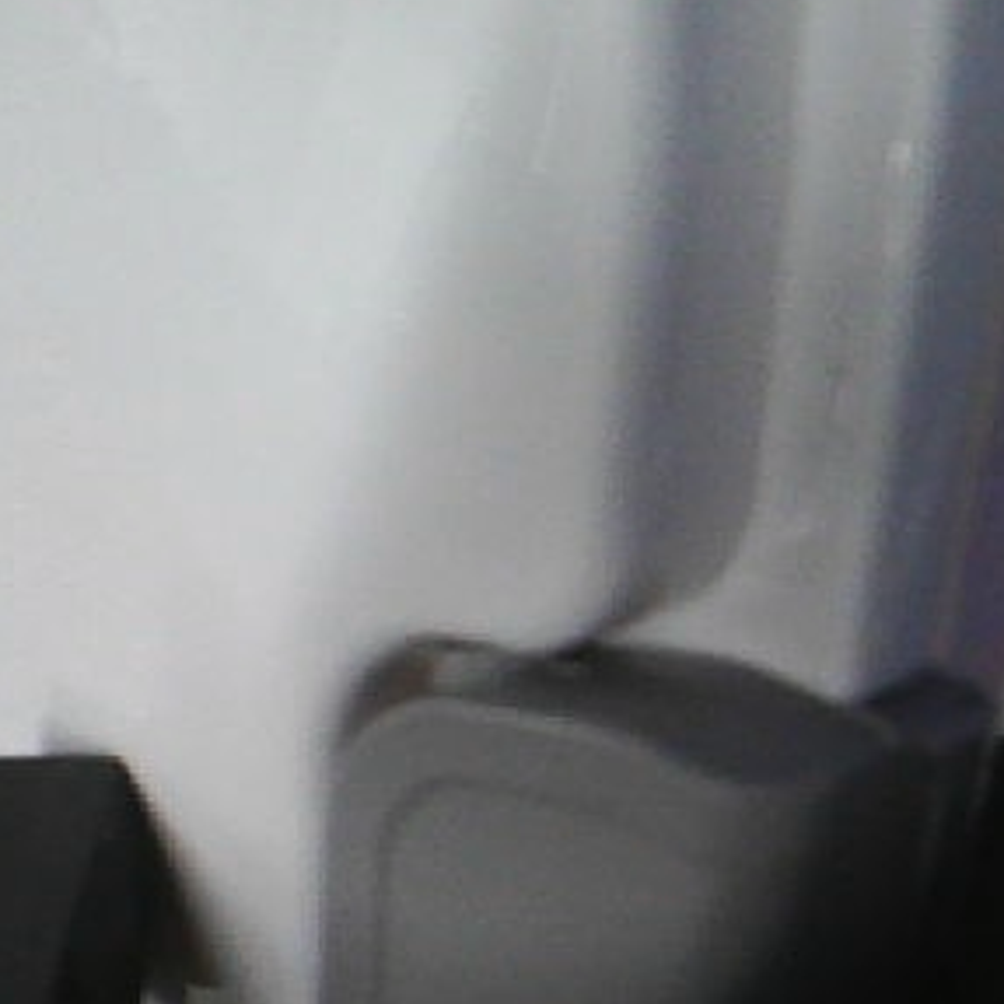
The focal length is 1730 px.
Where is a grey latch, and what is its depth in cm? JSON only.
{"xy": [638, 876], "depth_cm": 7.7}
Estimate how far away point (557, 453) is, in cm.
7.8
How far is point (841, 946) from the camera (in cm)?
8.0
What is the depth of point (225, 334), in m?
0.091
